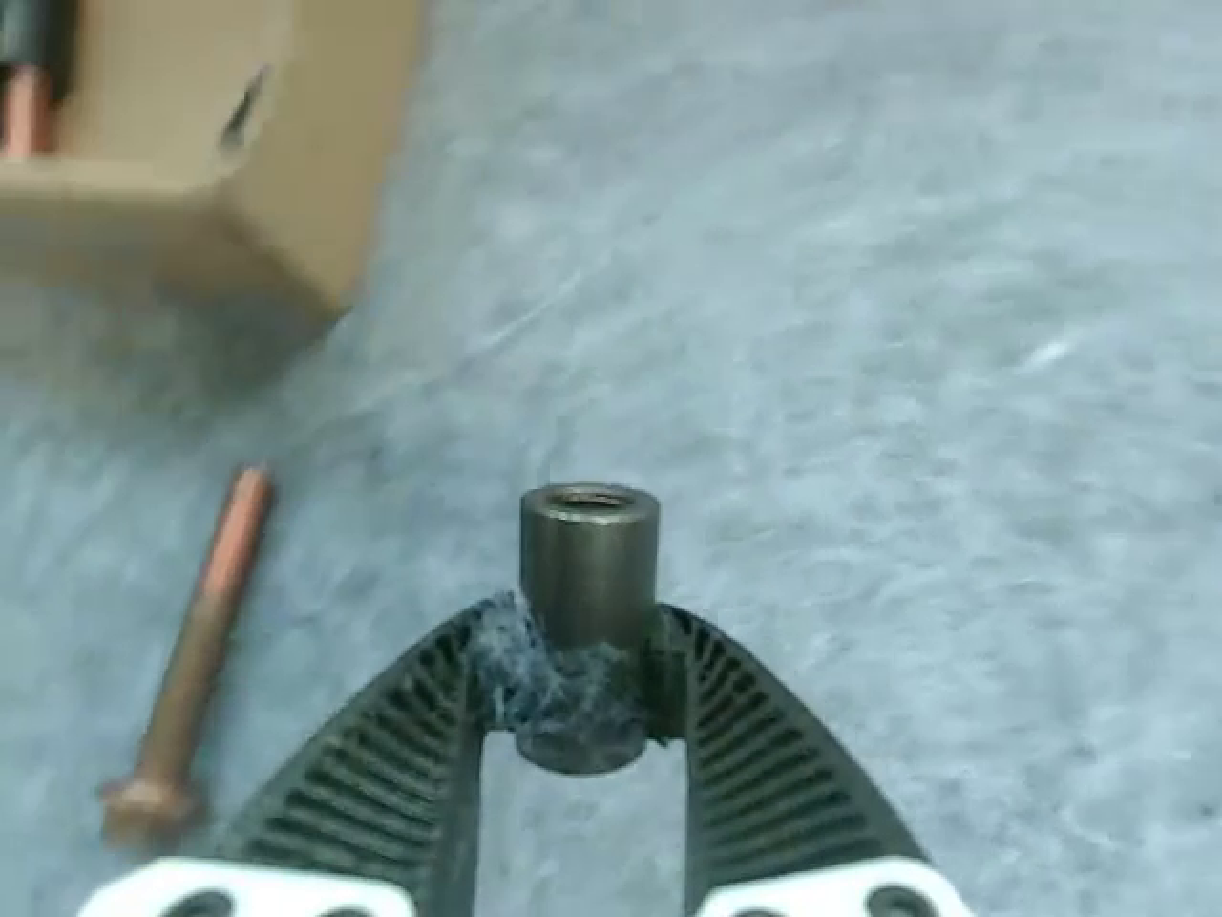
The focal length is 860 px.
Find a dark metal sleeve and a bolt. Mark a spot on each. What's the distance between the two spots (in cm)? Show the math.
Dark metal sleeve: pixel (589, 570), depth ≈ 10.5 cm
Bolt: pixel (193, 660), depth ≈ 17.3 cm
Gap across the image ≈ 8.7 cm
Depth gap = 17.3 − 10.5 = 6.8 cm
Total distance = √(gap across the image² + depth gap²) = √(8.7² + 6.8²) = 11.0 cm
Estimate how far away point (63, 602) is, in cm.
19.0
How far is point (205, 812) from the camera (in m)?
0.17
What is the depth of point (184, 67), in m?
0.21
